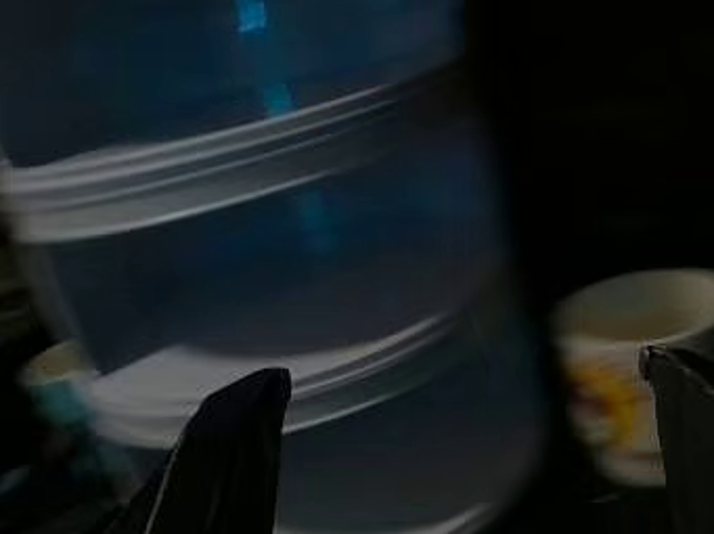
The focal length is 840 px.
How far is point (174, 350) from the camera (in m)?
0.421
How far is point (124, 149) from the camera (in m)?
0.367
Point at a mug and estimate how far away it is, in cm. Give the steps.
Position in the image: (679, 308)
Edge pixels: (586, 443), (674, 271)
Apparent span = √((674 − 586)² + (443 − 271)²) = 193 px
True span ≈ 10.6 cm
Depth = focal length × true span ÷ apparent span = 840 × 10.6 ÷ 193 = 46.1 cm
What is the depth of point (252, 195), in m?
0.363
